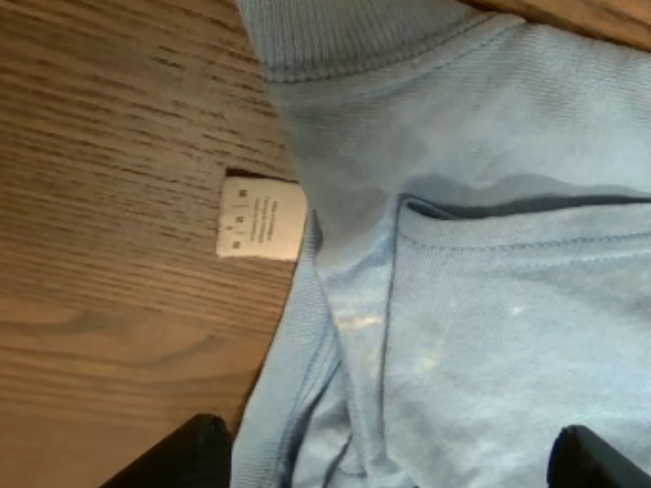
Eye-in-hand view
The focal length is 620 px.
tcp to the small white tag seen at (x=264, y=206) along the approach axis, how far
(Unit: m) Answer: 0.081 meters.
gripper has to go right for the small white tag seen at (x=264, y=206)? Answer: Nope.
